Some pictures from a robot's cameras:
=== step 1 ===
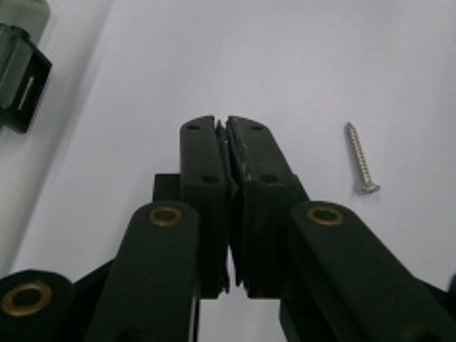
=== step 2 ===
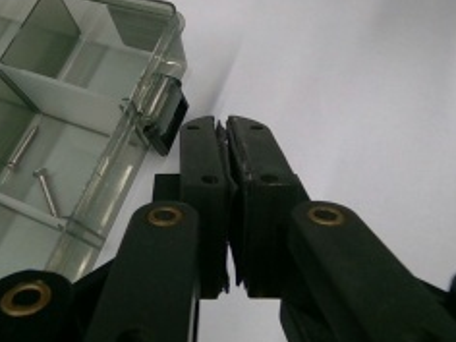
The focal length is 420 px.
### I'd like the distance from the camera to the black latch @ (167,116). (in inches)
6.8 inches

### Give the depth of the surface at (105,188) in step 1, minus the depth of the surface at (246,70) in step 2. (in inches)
-2.6 inches

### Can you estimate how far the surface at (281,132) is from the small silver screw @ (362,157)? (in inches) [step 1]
1.1 inches

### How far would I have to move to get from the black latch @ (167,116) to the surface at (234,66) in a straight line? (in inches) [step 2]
2.1 inches

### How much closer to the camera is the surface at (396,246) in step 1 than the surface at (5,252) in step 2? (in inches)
1.6 inches

